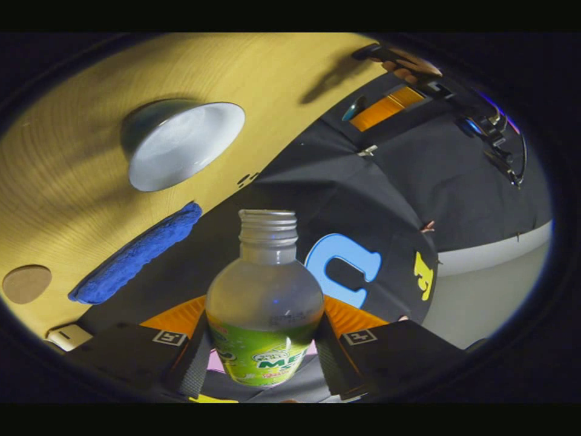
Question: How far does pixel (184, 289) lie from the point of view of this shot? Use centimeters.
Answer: 39.9 cm

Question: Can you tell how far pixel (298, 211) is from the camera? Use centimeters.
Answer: 63.8 cm

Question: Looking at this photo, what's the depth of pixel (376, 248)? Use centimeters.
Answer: 69.0 cm

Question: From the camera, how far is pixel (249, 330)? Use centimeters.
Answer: 7.4 cm

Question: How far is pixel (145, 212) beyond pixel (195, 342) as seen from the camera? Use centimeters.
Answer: 13.9 cm

